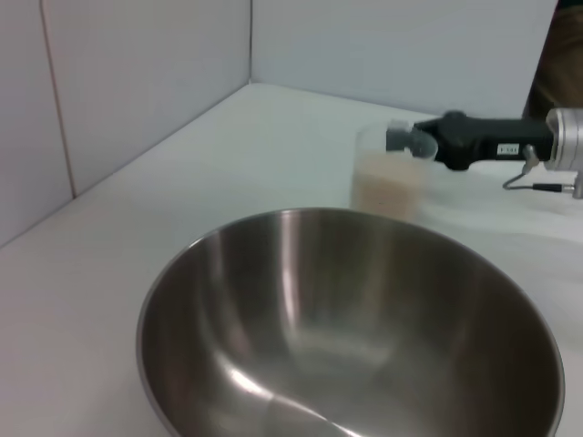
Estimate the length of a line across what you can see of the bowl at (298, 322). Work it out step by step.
Real size ~ 22.4 cm
Edge pixels: (138, 322), (544, 322)
Size in the image = 544 - 138 = 406 px
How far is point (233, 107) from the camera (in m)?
0.767
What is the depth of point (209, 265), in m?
0.365
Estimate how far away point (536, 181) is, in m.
0.628
